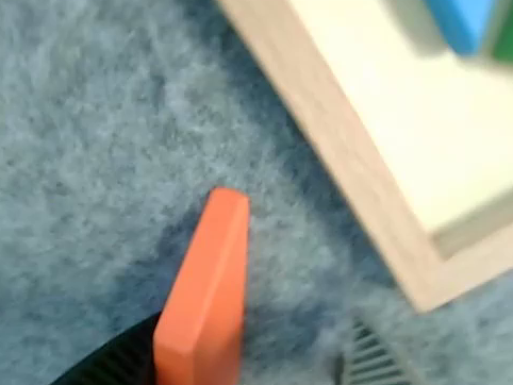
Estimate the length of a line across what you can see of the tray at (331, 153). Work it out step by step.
Real span ≈ 3.2 cm
Edge pixels: (321, 158), (474, 60)
Span in pixels = √((474 − 321)² + (158 − 60)²) = 182 px
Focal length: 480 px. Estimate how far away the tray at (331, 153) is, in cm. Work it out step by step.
Depth = focal length × real span / span in pixels = 480 × 3.2 / 182 = 8.4 cm
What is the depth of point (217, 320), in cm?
9.7
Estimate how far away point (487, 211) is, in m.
0.100
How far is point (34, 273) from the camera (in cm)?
11.3
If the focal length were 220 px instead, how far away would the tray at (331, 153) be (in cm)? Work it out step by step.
Depth = focal length × real span / span in pixels = 220 × 3.2 / 182 = 3.9 cm
